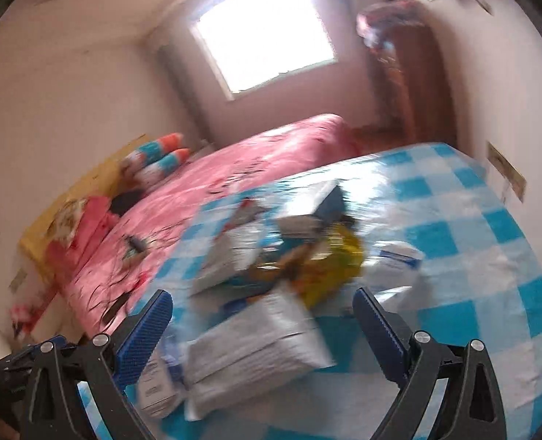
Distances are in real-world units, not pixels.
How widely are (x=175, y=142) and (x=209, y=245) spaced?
83.92 inches

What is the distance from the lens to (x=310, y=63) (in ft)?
6.957

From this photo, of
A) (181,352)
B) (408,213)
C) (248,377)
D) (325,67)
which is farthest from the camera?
(325,67)

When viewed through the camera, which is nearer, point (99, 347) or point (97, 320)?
point (99, 347)

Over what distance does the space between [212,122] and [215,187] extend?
7.649 feet

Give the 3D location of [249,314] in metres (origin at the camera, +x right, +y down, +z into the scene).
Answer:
(-0.021, 0.092, 0.205)

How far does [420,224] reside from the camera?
0.240 metres

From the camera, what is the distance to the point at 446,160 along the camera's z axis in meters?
0.312

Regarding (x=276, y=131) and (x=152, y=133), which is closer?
(x=276, y=131)

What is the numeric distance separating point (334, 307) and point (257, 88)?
2794 millimetres

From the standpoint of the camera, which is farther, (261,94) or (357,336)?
(261,94)

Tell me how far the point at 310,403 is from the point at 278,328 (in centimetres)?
7.4

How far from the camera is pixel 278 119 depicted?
258.5 cm

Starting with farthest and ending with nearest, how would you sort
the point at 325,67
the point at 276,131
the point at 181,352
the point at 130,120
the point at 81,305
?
the point at 130,120 → the point at 325,67 → the point at 276,131 → the point at 81,305 → the point at 181,352

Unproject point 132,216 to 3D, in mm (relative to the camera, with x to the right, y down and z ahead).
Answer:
(-1044, -35, 1470)

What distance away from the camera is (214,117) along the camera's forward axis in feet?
9.343

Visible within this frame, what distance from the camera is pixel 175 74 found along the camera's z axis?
97.56 inches

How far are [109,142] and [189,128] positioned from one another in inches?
49.79

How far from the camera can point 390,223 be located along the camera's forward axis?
0.879 feet

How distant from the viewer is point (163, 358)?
197 mm

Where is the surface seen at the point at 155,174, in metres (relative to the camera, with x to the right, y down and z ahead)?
(-1.097, -0.442, 1.932)

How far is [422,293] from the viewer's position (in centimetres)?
17.3

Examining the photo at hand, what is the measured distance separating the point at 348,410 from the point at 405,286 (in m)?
0.121
